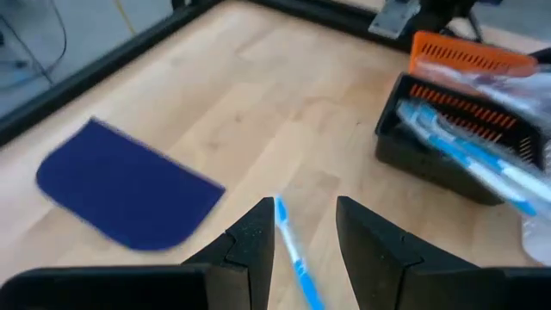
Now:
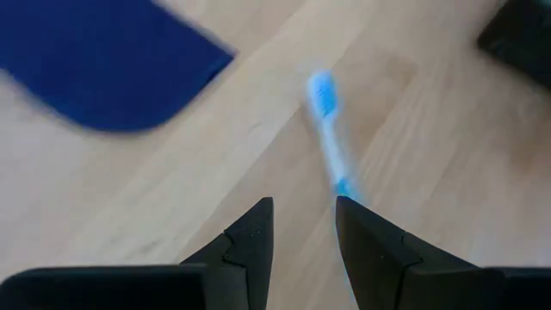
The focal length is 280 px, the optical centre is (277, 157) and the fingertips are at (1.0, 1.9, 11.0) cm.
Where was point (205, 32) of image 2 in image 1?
[204, 177]
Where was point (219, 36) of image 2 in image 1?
[214, 179]
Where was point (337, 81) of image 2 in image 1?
[287, 199]
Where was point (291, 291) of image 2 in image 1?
out of view
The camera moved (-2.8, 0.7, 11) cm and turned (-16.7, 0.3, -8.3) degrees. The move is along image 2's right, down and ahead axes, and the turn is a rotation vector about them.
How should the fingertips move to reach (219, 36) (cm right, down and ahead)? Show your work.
Same point in image 1: (214, 179)
Lens distortion: small
Without the rotation = (214, 179) rotated by (16.7, -0.3, 8.3) degrees = (214, 87)
Shift in y = 87 - 36 = 51 px
Pixels from centre = 87 - 157 = -70 px
Depth = (focal length * move down - pixels from centre * move ahead) / shift = (280 * 0.7 - (-70) * 11) / 51 = (196 - (-770)) / 51 = 966 / 51 = 18.9 cm
Right of the camera = (x - centre x) * depth / focal length = (219 - 277) * 18.9 / 280 = -3.9 cm
Down from the camera = (y - centre y) * depth / focal length = (36 - 157) * 18.9 / 280 = -8.2 cm
Offset = (right, down, depth) - fingertips = (-3.9, -8.2, 18.9) - (1.0, 1.9, 11.0) = (-4.9, -10.1, 7.9) cm
Between the fingers? no
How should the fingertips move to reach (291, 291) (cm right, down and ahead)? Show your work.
Same point in image 1: out of view, so can't triangulate
Depth ≈ 14.0 cm
Right of the camera = (x - centre x) * depth / focal length = (291 - 277) * 14.0 / 280 = 0.7 cm
Down from the camera = (y - centre y) * depth / focal length = (291 - 157) * 14.0 / 280 = 6.7 cm
Offset = (right, down, depth) - fingertips = (0.7, 6.7, 14.0) - (1.0, 1.9, 11.0) = (-0.3, 4.8, 3.0) cm
Between the fingers? no
